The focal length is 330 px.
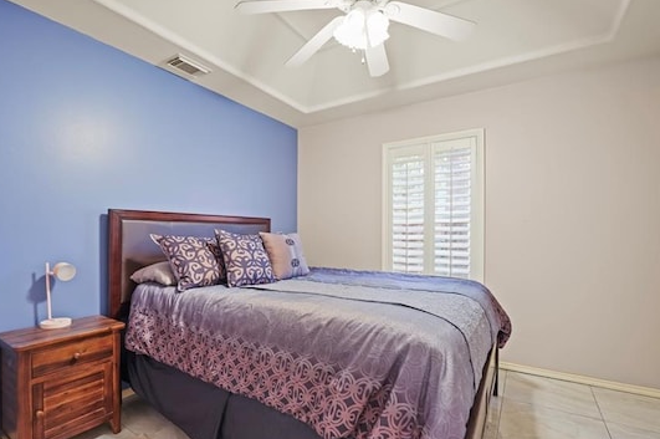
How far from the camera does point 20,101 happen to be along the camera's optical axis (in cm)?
195

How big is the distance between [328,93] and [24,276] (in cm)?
296

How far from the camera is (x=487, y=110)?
3.15 metres

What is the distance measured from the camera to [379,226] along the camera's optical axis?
366cm

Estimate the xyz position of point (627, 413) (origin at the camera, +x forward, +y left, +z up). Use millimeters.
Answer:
(2230, -1980, -1297)

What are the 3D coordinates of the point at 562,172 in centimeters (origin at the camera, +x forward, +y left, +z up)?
(284, -194, 39)

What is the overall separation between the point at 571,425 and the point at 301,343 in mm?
1885

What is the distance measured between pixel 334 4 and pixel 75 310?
8.12ft

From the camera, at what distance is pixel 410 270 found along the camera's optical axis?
11.3 feet

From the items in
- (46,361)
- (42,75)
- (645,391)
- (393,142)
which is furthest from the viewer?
(393,142)

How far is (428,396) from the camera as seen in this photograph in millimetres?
1151

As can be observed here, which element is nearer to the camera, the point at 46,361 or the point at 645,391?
the point at 46,361

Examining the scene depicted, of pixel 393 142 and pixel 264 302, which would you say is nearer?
pixel 264 302

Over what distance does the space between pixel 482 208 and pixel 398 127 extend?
3.97 ft

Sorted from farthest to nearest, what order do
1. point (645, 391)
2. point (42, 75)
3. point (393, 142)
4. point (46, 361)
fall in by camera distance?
1. point (393, 142)
2. point (645, 391)
3. point (42, 75)
4. point (46, 361)

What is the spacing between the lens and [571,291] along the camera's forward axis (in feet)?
9.12

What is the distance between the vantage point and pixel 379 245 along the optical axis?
3650mm

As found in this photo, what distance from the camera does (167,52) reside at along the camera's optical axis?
2.49 m

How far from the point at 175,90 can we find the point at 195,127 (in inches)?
12.9

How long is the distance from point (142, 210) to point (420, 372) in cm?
230

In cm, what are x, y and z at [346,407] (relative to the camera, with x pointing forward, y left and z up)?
(128, -6, -73)

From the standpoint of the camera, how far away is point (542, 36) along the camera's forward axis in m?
2.56

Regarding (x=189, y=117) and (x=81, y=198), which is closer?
(x=81, y=198)
